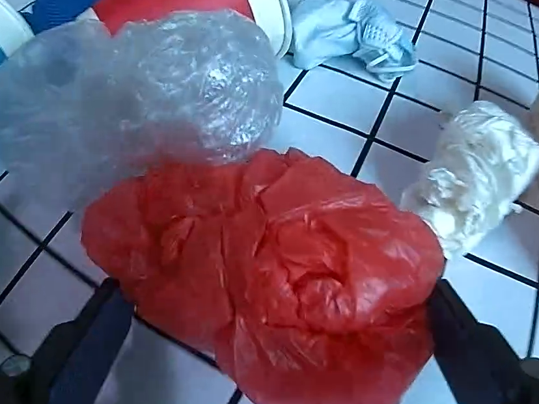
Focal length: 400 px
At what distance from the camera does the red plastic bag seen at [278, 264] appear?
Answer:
It's 86 millimetres away.
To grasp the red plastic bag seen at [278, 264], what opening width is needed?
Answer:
Looks like 57 millimetres.
